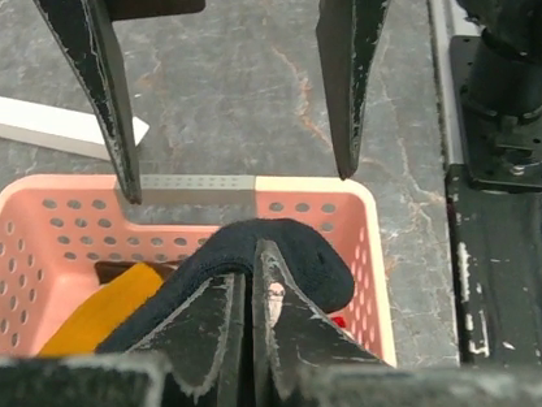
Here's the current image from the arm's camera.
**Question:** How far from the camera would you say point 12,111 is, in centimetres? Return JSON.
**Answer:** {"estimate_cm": 46.3}

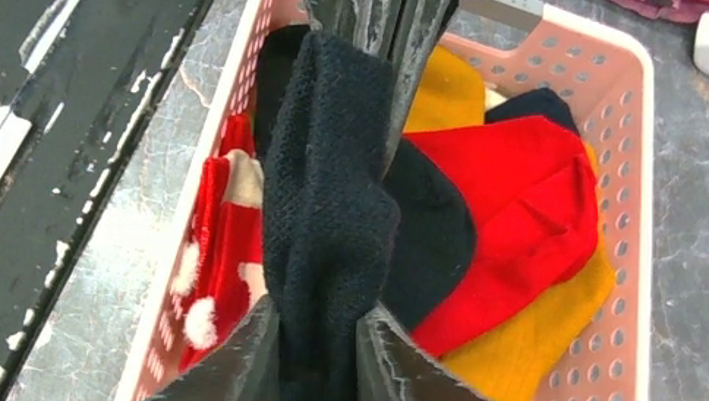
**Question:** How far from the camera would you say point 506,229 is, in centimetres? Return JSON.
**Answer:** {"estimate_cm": 30.5}

